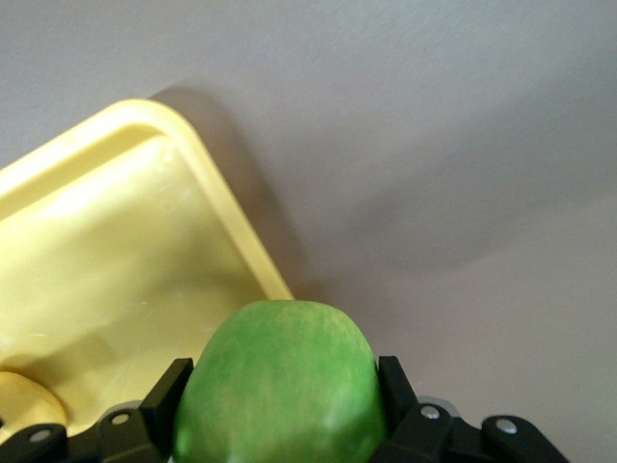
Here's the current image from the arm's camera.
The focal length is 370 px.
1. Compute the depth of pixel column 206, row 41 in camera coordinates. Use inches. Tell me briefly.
In camera coordinates, pixel column 206, row 41 has a depth of 8.8 inches.
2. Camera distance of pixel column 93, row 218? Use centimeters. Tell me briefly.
Along the camera's viewing axis, pixel column 93, row 218 is 26.7 centimeters out.
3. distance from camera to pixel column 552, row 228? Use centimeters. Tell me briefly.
The z-distance from the camera to pixel column 552, row 228 is 26.4 centimeters.
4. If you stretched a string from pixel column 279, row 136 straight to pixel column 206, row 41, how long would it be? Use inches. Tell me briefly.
Between pixel column 279, row 136 and pixel column 206, row 41, the distance is 2.8 inches.
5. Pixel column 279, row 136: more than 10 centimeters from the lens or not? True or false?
true
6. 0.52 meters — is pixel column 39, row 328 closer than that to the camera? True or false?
true
